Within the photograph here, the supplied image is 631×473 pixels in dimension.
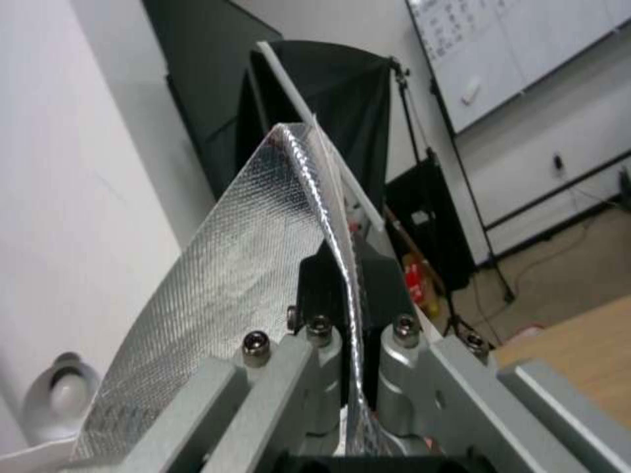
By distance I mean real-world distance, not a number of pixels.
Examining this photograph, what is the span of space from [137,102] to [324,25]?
6.107 feet

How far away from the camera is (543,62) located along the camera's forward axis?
74.21 inches

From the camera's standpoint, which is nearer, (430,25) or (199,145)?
(199,145)

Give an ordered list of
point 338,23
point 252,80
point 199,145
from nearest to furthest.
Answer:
point 199,145 → point 252,80 → point 338,23

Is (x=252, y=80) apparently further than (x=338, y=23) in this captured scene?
No

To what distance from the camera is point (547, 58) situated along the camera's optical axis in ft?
6.150

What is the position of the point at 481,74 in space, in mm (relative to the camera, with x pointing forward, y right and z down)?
(1989, 1040, -776)

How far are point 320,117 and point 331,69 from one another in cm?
15.1

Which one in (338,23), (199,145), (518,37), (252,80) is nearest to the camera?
(199,145)

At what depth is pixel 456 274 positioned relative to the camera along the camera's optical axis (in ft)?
8.194

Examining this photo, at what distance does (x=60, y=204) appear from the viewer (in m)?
0.855

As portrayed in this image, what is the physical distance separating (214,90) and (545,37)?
2.000 metres

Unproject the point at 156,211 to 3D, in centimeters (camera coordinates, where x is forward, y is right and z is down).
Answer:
(78.5, -39.6, -5.0)

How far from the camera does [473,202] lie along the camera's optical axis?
2175 mm

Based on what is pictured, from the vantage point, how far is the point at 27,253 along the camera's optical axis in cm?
89.9

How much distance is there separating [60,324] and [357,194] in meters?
0.966

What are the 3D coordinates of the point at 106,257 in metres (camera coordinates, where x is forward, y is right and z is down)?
(0.846, -0.562, 0.039)

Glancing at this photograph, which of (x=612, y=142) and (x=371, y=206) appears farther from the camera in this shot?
(x=612, y=142)

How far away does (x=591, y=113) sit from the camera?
2.120 metres

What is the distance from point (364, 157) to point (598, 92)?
6.587ft

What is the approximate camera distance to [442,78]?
81.05 inches

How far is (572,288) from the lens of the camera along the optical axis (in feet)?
5.957

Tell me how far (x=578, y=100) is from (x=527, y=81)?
514mm
